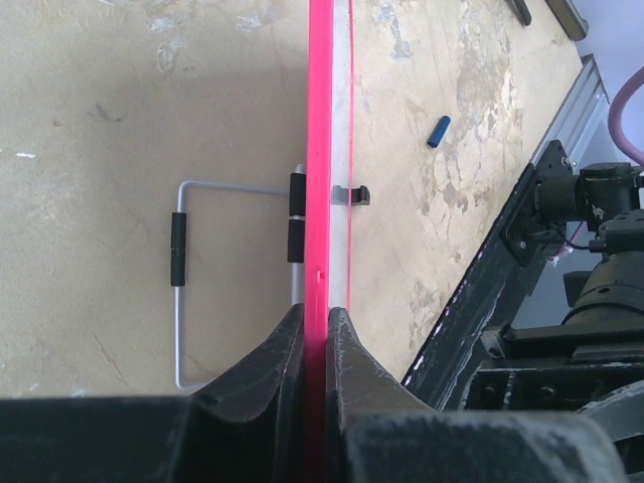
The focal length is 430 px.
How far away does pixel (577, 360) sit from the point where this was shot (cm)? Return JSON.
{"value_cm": 18.3}
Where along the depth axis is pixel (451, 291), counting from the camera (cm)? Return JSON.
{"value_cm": 50.2}
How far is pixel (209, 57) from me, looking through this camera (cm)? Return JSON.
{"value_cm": 33.4}
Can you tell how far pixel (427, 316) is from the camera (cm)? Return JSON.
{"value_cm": 47.8}
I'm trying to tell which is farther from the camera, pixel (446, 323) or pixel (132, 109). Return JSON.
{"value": "pixel (446, 323)"}
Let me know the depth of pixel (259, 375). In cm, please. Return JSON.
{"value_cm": 8.7}
